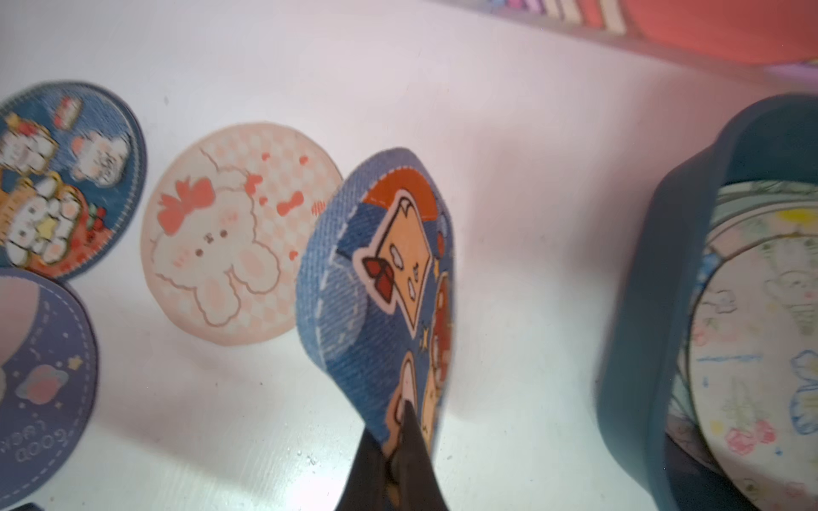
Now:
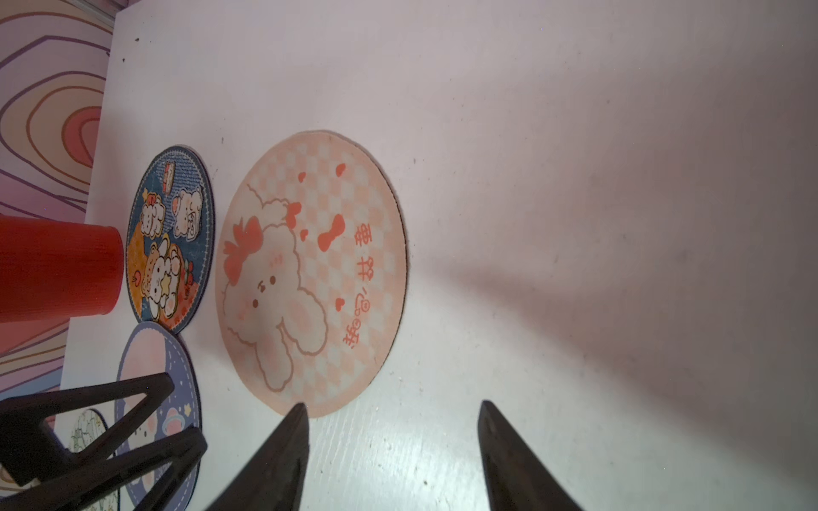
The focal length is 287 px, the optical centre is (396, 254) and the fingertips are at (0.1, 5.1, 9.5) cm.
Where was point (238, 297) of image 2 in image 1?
[176, 246]
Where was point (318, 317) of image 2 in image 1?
[271, 264]
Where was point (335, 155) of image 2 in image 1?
[299, 148]
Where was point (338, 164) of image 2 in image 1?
[302, 156]
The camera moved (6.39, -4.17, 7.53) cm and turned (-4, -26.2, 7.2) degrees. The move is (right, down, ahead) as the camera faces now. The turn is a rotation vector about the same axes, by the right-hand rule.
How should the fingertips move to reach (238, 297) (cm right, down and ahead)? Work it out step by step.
Same point in image 1: (176, 246)
Lens distortion: small
With the camera's turn undone = (176, 246) rotated by (4, 26.2, -7.2) degrees = (338, 244)
Parallax in x = 338 − 238 = 100 px
Pixels from centre = 338 − 396 = -58 px
Depth = (focal length × move right − pixels from centre × move ahead) / parallax = (287 × 6.39 − (-58) × 7.53) / 100 = (1833.93 − (-436.74)) / 100 = 2270.67 / 100 = 22.7 cm
Right of the camera ≈ -12.4 cm
Down from the camera ≈ 3.2 cm
Offset = (right, down, depth) − fingertips = (-12.4, 3.2, 22.7) − (0.1, 5.1, 9.5) = (-12.5, -1.9, 13.2) cm
Between the fingers? no
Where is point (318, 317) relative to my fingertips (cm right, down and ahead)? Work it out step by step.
Same point in image 1: (271, 264)
Lens distortion: small
With the camera's turn undone = (271, 264) rotated by (4, 26.2, -7.2) degrees = (410, 250)
Parallax in x = 410 − 318 = 92 px
Pixels from centre = 410 − 396 = 14 px
Depth = (focal length × move right − pixels from centre × move ahead) / parallax = (287 × 6.39 − 14 × 7.53) / 92 = (1833.93 − 105.42) / 92 = 1728.51 / 92 = 18.8 cm
Right of the camera ≈ -5.0 cm
Down from the camera ≈ 3.8 cm
Offset = (right, down, depth) − fingertips = (-5.0, 3.8, 18.8) − (0.1, 5.1, 9.5) = (-5.1, -1.3, 9.3) cm
Between the fingers? no
